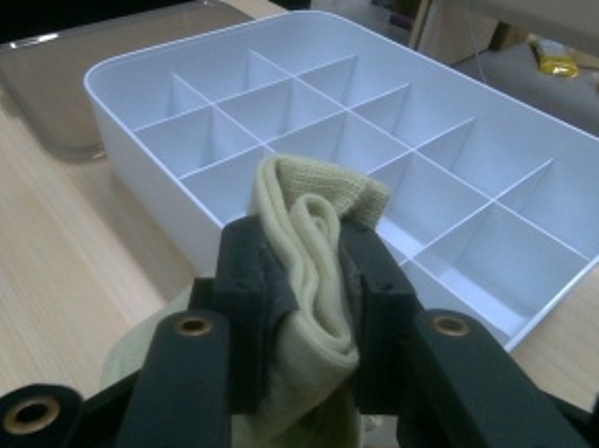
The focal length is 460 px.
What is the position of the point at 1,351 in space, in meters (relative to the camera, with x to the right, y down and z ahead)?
(-0.166, 0.071, 0.236)

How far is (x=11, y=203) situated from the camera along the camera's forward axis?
0.311 metres

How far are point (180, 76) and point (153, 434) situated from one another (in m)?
0.350

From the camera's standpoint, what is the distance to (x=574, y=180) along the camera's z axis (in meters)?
0.313

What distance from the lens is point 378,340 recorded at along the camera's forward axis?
76mm

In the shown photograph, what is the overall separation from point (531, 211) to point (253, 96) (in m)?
0.218

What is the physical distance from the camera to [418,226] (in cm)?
32.9

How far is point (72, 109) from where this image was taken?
0.393m

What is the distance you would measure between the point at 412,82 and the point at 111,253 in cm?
26.5

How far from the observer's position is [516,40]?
2358mm

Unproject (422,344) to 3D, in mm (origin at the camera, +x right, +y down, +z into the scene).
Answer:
(18, 18, 68)

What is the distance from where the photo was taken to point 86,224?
0.307 m

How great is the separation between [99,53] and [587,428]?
0.523 meters

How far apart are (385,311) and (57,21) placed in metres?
0.805

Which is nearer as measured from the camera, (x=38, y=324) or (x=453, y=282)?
(x=38, y=324)

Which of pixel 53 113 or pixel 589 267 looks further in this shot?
pixel 53 113

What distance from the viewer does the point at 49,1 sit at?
66.2 cm

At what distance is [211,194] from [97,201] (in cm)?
9.7

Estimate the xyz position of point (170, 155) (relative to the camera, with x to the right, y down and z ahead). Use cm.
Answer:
(-9.5, -5.0, 32.4)

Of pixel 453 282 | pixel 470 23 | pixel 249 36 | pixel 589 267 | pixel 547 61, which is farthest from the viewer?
pixel 547 61

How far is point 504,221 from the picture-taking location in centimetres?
28.0

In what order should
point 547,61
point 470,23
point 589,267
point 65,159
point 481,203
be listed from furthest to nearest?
1. point 547,61
2. point 470,23
3. point 65,159
4. point 481,203
5. point 589,267
